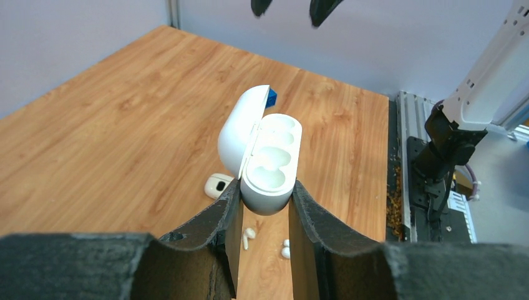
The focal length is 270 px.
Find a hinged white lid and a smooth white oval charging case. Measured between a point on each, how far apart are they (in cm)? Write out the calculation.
Hinged white lid: at (237, 134), depth: about 11.7 cm
Smooth white oval charging case: at (259, 140), depth: about 12.9 cm
Offset in the image plane: about 0.9 cm
Depth offset = 12.9 - 11.7 = 1.2 cm
Total distance = sqrt(offset in the image plane^2 + depth offset^2) = sqrt(0.9^2 + 1.2^2) = 1.5 cm
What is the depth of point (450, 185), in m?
0.518
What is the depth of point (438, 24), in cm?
64.6
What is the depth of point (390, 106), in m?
0.740
